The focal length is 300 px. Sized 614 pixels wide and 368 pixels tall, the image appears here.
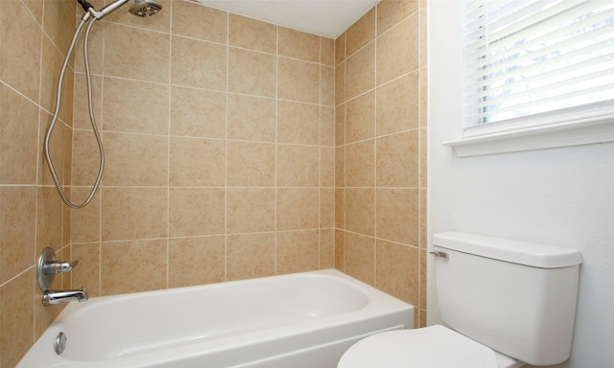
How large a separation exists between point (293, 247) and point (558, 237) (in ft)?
4.60

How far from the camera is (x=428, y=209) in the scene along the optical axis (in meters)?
1.40

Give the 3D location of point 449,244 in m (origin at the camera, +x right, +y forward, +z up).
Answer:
(0.55, 1.14, -0.23)

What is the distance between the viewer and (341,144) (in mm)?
2061

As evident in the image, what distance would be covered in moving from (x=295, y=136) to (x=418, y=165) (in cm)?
87

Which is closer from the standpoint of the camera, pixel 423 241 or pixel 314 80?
pixel 423 241

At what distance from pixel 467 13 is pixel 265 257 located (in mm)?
1651

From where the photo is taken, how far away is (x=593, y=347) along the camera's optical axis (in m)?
0.87

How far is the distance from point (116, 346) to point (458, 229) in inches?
67.4

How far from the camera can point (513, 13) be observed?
3.53 ft

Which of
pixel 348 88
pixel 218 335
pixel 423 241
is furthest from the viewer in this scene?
pixel 348 88

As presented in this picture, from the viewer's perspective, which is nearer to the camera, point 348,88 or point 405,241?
point 405,241

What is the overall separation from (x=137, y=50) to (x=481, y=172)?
5.88 feet

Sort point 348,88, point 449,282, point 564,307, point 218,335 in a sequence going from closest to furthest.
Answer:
point 564,307, point 449,282, point 218,335, point 348,88

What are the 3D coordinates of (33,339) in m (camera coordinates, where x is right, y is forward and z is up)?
(-0.97, 1.06, -0.55)

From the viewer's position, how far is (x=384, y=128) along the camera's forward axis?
1649mm

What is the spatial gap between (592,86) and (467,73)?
45cm

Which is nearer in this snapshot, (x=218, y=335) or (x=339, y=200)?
(x=218, y=335)

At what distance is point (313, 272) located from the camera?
2.03 meters

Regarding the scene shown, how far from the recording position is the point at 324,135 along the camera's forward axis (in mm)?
2104

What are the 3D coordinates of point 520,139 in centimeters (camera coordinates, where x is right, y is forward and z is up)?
(74, 103, 15)

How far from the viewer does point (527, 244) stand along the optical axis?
0.98m

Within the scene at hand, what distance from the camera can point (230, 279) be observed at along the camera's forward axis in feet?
5.98
